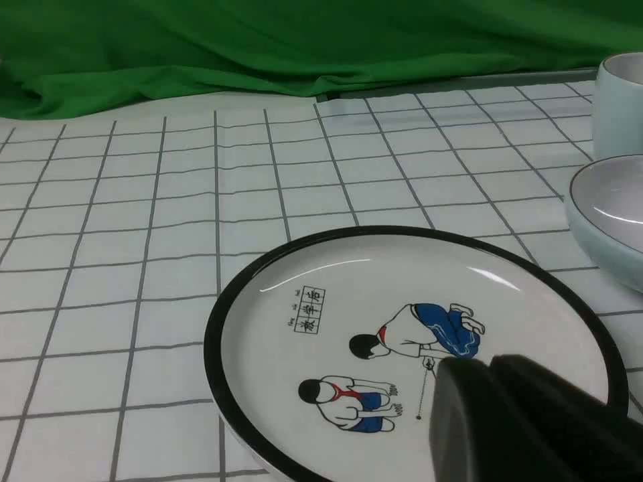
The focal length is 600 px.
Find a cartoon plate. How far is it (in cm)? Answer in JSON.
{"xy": [367, 302], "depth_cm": 32.9}
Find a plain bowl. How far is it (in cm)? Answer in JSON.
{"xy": [619, 206], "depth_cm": 38.5}
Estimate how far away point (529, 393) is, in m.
0.100
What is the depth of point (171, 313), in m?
0.342
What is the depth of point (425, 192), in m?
0.433
